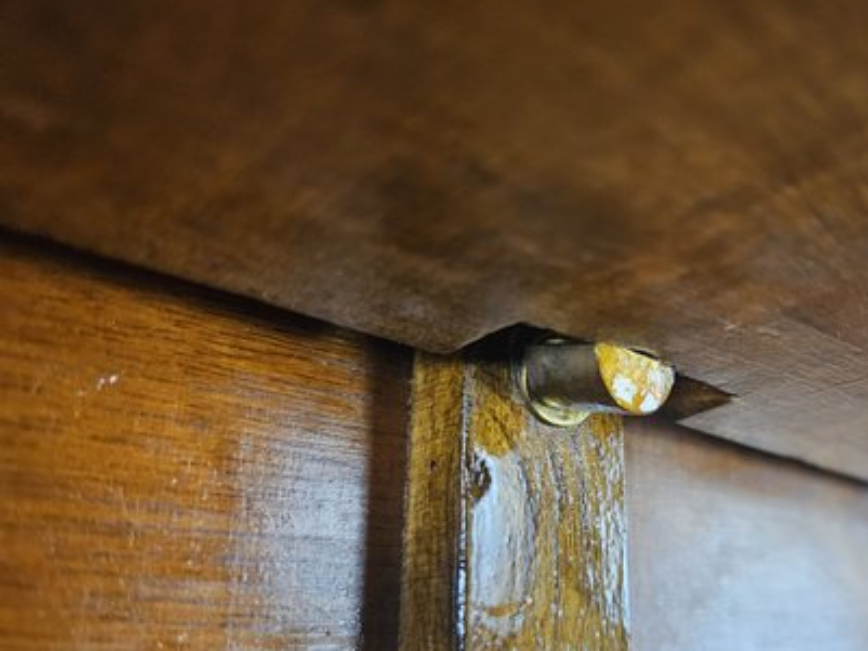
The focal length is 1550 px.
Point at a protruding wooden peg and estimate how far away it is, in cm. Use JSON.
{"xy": [589, 379], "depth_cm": 15.7}
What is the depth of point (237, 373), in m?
0.149
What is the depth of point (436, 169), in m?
0.125
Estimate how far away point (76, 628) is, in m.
0.135
